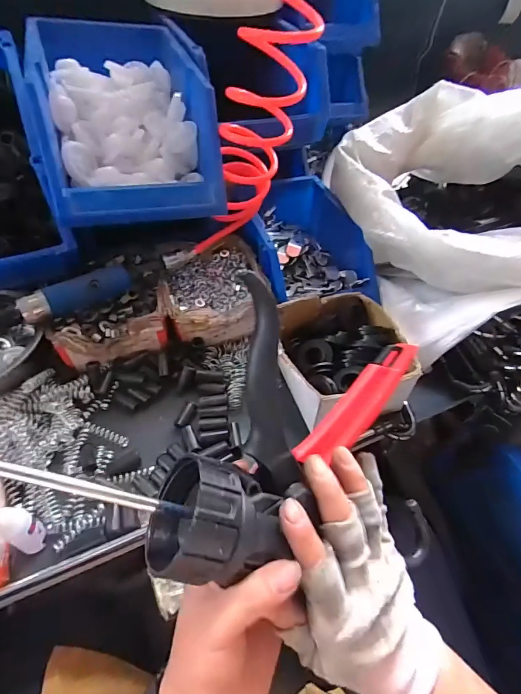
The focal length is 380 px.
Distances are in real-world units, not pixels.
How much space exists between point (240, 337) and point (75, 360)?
0.207m

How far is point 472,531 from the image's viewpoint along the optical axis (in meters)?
0.618

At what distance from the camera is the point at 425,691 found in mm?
251

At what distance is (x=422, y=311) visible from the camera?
51.4 cm

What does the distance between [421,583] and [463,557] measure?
219 millimetres

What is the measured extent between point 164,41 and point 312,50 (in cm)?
22.2

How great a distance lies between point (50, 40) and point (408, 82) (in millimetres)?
950

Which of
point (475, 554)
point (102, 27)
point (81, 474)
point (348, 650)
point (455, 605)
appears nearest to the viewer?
point (348, 650)

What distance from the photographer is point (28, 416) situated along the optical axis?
0.423 m

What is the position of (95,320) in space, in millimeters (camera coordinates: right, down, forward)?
(-205, -32, 478)

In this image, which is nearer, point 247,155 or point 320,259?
point 247,155

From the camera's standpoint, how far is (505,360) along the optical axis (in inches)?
18.29

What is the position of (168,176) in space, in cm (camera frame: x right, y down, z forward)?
(-12.3, -22.8, 51.2)

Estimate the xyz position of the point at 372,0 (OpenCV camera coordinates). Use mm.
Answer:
(203, -630, 697)

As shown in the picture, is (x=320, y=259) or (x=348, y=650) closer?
(x=348, y=650)

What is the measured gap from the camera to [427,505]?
674 mm

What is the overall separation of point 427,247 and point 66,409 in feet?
1.556

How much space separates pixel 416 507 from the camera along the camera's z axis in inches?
12.88

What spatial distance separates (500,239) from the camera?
18.57 inches

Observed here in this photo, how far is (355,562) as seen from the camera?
0.236m

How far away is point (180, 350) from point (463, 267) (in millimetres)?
368

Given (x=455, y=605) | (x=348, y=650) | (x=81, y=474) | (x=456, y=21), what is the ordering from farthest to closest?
(x=456, y=21)
(x=455, y=605)
(x=81, y=474)
(x=348, y=650)
